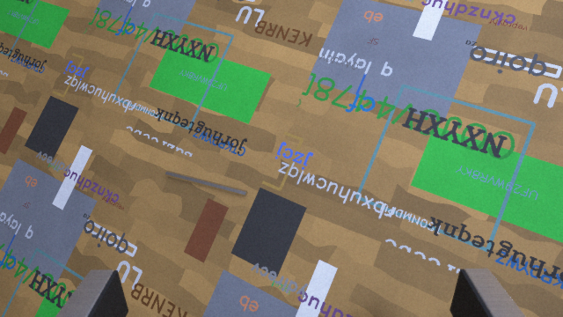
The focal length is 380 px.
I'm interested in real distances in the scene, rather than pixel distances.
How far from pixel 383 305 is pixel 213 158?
0.357ft

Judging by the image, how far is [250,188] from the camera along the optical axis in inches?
7.48

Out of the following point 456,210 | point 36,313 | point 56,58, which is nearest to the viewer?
point 456,210

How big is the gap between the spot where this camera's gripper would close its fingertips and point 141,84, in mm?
161

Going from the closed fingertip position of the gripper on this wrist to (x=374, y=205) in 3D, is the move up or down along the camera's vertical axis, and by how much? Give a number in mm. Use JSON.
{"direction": "up", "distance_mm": 19}

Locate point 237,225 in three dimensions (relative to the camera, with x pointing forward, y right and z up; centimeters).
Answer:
(18.7, -2.2, -3.4)

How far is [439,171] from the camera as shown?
168 millimetres

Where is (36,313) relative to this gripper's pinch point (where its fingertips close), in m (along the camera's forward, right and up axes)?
(0.091, -0.136, -0.044)

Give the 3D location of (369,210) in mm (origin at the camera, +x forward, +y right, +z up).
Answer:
(172, 40, -24)

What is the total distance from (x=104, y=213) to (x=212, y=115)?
8.1cm

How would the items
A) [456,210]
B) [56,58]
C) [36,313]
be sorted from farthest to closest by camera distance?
[56,58] > [36,313] > [456,210]

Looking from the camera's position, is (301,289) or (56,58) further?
(56,58)

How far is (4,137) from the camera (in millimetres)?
242

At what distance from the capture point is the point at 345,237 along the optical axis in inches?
6.79

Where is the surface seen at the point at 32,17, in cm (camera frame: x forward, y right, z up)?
(26.1, -17.2, 9.8)

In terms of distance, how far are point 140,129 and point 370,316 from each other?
0.156m

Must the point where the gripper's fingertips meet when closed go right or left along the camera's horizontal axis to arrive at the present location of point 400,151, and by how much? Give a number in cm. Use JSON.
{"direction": "right", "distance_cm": 5.3}

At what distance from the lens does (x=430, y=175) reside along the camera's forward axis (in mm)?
169

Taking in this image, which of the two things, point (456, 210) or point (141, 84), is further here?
point (141, 84)

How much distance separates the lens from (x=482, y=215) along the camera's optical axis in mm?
160

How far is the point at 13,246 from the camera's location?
22.0 centimetres

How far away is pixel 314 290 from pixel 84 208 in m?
0.138

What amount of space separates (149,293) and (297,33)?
156 mm

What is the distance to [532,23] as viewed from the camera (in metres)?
0.172

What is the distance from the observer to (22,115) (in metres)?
0.242

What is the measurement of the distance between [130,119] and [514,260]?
0.205m
